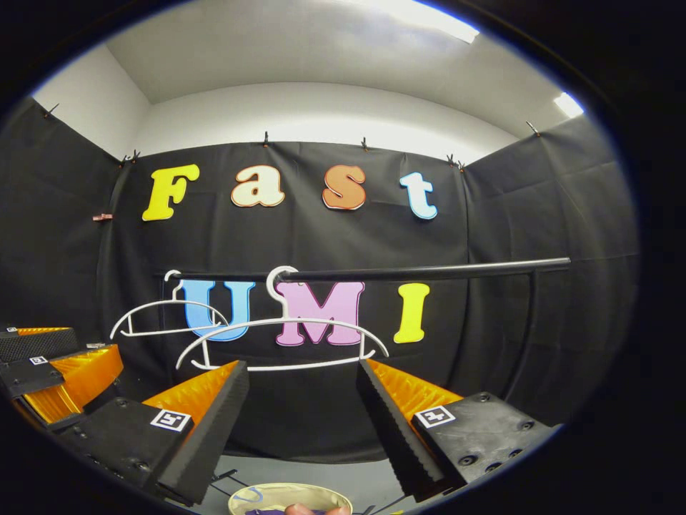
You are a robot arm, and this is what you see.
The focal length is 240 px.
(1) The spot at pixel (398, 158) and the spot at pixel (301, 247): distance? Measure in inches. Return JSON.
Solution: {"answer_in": 30.0}
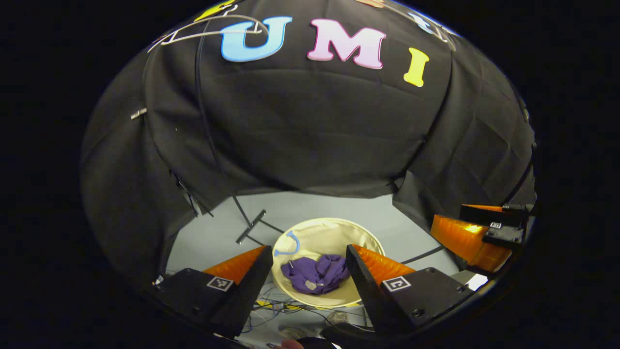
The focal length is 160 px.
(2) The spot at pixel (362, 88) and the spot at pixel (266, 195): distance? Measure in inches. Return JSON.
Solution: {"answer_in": 40.5}
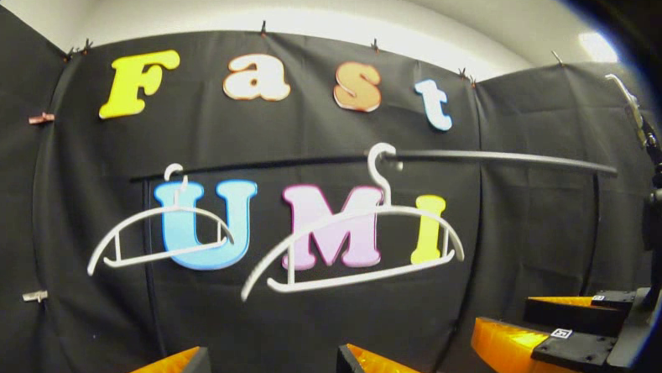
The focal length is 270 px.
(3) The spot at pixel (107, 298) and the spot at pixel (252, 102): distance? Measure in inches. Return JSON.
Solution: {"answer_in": 37.1}
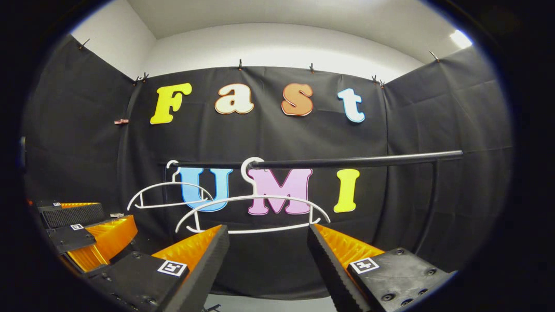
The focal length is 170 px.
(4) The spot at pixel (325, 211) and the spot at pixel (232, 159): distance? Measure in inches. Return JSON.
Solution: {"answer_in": 25.2}
